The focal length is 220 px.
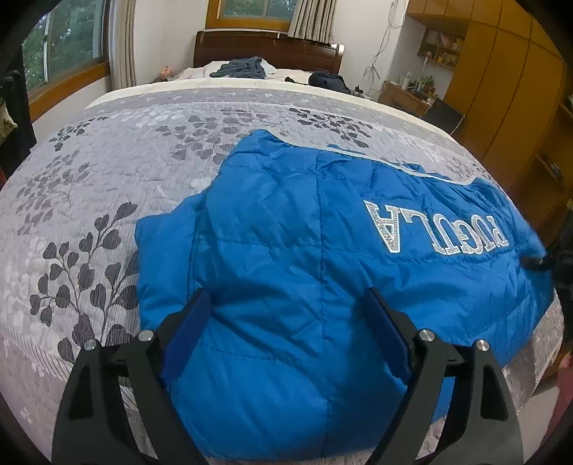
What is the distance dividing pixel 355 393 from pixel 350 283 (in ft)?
0.205

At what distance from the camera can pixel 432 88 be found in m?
2.022

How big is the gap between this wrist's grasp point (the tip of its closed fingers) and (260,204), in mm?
59

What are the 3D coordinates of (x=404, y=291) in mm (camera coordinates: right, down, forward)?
(72, 34, 119)

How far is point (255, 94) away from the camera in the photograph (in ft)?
1.450

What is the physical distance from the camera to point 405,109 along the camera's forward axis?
6.526 ft

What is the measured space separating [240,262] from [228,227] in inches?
1.01

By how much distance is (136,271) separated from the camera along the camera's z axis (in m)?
0.144

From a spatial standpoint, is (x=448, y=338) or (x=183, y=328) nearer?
(x=183, y=328)

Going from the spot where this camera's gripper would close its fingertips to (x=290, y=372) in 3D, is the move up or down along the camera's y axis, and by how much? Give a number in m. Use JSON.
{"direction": "down", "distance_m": 0.032}

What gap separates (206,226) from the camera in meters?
0.132

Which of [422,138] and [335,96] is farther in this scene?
[335,96]

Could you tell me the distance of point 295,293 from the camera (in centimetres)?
11.3

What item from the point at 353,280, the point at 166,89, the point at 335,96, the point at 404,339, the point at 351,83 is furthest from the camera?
the point at 351,83

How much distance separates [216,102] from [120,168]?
0.265m

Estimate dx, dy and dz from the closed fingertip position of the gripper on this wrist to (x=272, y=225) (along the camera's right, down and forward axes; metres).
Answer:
(-0.009, -0.041, 0.003)

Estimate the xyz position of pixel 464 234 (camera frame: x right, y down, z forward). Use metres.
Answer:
(0.179, -0.002, 0.172)

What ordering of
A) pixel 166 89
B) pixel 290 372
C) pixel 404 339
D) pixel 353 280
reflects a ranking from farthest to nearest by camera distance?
pixel 166 89 → pixel 353 280 → pixel 290 372 → pixel 404 339

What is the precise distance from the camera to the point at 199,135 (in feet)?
0.936

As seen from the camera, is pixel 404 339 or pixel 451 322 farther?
pixel 451 322

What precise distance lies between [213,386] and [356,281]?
0.312ft

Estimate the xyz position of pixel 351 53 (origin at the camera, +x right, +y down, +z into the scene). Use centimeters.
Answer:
(80.4, -234.0, 201.0)

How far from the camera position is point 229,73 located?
5.425ft

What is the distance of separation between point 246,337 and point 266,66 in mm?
2601

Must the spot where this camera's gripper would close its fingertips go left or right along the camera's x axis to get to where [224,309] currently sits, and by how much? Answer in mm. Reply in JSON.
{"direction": "left", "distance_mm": 34}

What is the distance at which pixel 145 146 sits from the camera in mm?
251
